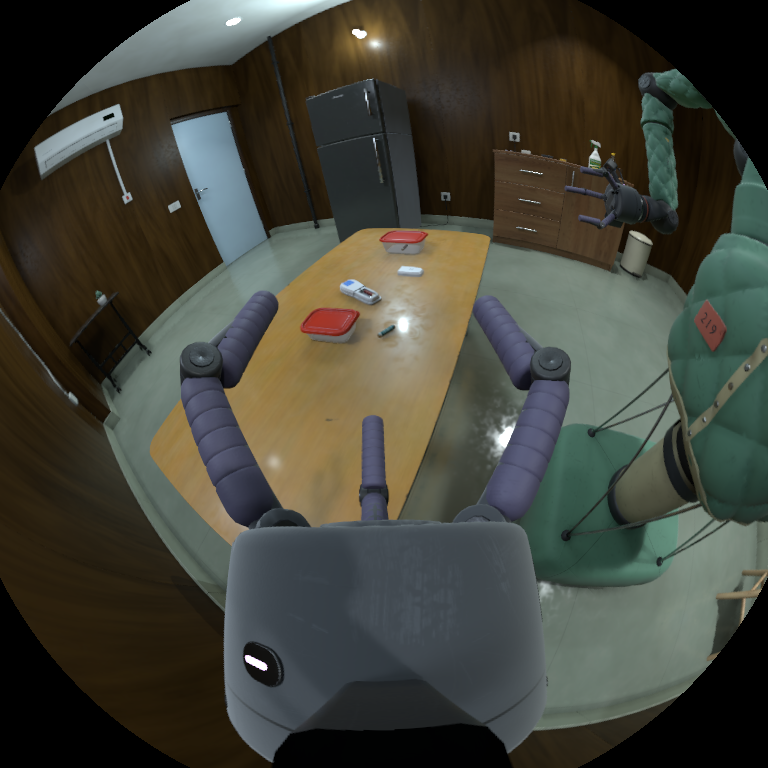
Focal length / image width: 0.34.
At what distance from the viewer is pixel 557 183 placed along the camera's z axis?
1.16 m

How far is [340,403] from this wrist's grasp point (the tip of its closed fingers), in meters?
0.33

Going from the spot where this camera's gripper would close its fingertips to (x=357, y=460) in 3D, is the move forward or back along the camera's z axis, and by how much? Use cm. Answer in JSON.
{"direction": "forward", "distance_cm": 24.6}

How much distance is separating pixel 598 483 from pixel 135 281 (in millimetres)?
3278

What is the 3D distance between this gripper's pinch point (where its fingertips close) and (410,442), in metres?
0.28

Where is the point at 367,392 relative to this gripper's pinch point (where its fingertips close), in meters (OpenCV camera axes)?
(-0.024, 0.032, 0.326)

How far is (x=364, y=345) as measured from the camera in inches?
21.02

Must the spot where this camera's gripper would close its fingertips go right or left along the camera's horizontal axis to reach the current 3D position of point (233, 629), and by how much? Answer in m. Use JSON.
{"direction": "left", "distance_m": 0.023}

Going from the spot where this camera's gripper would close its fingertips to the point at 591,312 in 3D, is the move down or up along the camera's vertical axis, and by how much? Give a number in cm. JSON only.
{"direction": "up", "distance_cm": 40.0}

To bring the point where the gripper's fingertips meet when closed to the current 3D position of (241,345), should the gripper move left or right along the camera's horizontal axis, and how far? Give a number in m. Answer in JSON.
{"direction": "left", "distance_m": 0.042}

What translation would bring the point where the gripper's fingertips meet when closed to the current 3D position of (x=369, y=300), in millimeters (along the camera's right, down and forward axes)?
(-31, -190, 489)

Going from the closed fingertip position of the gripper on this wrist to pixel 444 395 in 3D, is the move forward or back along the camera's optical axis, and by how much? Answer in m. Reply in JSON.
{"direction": "forward", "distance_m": 0.298}

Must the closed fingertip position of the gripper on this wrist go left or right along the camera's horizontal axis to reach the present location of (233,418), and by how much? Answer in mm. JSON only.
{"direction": "left", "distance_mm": 36}

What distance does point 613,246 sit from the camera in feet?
4.11

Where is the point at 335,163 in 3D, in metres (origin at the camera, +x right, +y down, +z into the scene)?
(-0.356, -1.619, 1.396)

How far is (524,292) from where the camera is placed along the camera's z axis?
129.9cm

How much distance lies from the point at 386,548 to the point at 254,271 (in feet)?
8.78

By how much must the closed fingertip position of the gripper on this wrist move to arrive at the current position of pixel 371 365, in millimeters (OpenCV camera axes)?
(-19, -19, 366)

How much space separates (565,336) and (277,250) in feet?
9.06

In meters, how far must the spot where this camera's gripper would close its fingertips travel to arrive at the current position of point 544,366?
0.08
